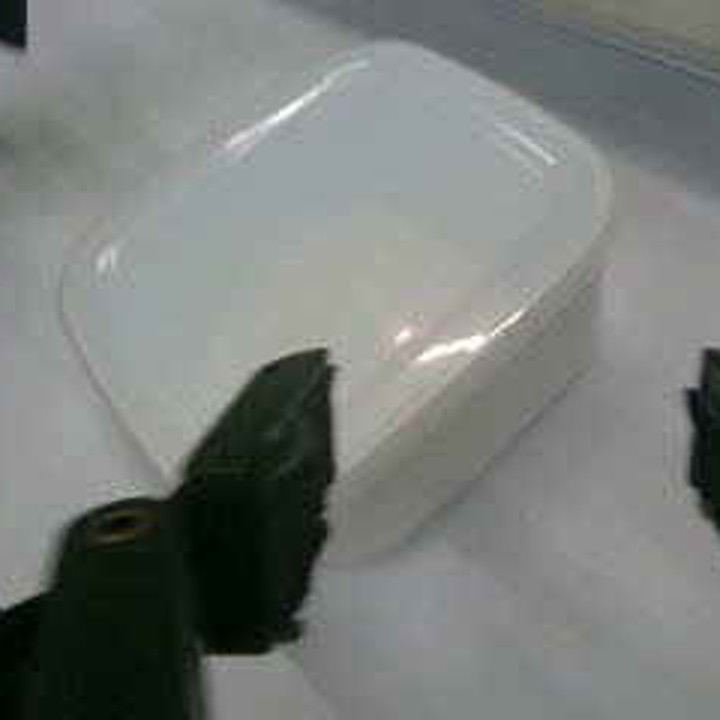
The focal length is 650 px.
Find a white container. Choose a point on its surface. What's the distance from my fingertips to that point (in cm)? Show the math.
Where the fingertips would meet: at (509, 409), depth ≈ 11.2 cm
White container: at (376, 226), depth ≈ 15.6 cm
Forward = object depth - fingertip depth = 15.6 - 11.2 = 4.4 cm
Right of the fingertips ≈ -2.8 cm
Down from the fingertips ≈ -4.1 cm
Distance = √(forward² + right² + down²) = √(4.4² + (-2.8)² + (-4.1)²) = 6.6 cm
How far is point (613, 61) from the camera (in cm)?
25.7
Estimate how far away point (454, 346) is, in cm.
13.6
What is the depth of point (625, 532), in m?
0.173
